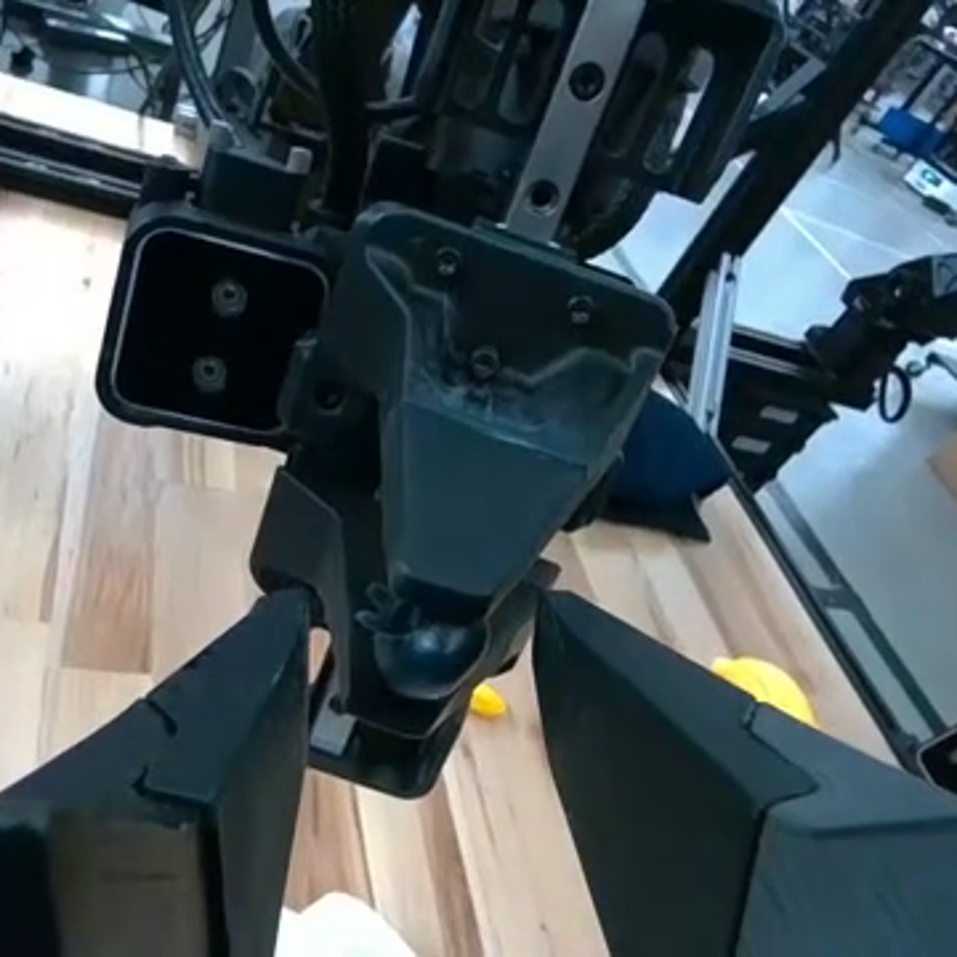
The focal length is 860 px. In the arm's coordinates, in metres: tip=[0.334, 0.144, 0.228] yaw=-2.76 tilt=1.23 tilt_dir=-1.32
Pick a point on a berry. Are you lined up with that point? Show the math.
Berry: at (418, 647)
Where the gripper would land if lowered straight down: (438, 636)
Offset right in the image ≈ -0.004 m
Offset up in the image ≈ -0.004 m
Image right, in the arm's axes = (cos(yaw), sin(yaw)) = (cos(-2.76), sin(-2.76)) = (-0.928, -0.372)
Image up, in the arm's axes = (-sin(yaw), cos(yaw)) = (0.372, -0.928)
Move = offset right · image right + offset up · image up = -0.004 · (-0.928, -0.372) + (-0.004) · (0.372, -0.928) = (0.002, 0.005) m
Goal = tip + move = (0.334, 0.144) + (0.002, 0.005) = (0.336, 0.149) m
Length of the move = √(0.002² + 0.005²) = 0.005 m
Lined up (within 0.02 m)? 0.005 < 0.02, so yes
